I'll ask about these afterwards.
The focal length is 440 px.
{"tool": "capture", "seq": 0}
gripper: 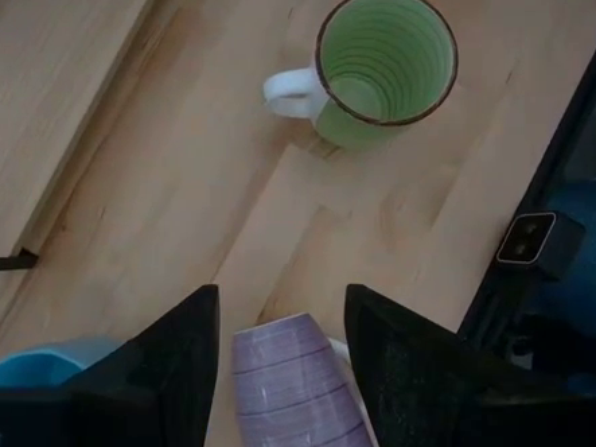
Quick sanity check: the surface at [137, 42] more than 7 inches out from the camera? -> Yes
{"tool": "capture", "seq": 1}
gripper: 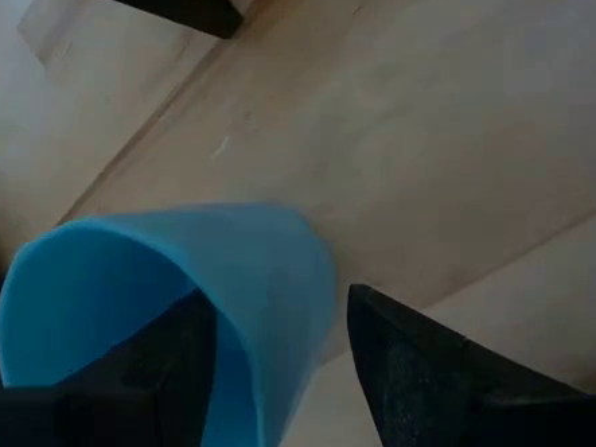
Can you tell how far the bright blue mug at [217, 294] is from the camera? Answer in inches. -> 3.7 inches
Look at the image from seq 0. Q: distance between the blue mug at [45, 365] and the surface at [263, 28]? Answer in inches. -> 12.3 inches
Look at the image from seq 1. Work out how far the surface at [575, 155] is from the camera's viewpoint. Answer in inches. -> 6.0 inches
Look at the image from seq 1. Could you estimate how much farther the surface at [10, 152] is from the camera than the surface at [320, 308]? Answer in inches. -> 3.0 inches
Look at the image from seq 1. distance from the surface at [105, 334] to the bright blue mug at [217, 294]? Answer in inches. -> 2.8 inches
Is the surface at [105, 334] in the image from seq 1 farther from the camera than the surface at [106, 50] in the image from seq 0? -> No
